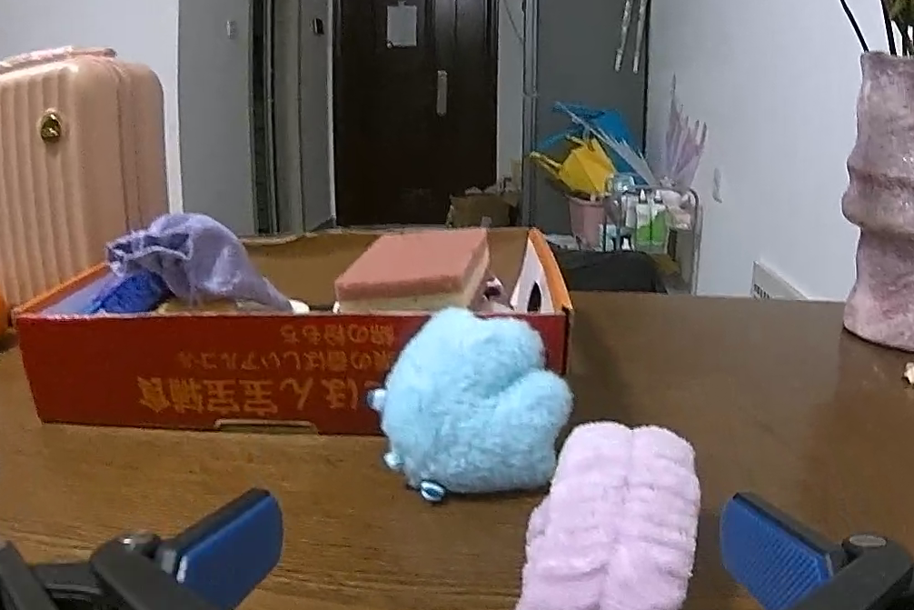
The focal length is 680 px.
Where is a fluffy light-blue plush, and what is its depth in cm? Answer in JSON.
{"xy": [470, 409], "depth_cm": 30.0}
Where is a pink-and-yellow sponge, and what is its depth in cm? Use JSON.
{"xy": [411, 268], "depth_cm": 36.9}
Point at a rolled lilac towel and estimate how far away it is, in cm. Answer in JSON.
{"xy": [612, 549], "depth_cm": 19.8}
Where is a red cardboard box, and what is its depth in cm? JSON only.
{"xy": [157, 392], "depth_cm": 34.5}
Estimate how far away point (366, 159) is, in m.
4.75
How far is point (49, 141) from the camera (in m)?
0.47
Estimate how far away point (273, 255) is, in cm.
55.0
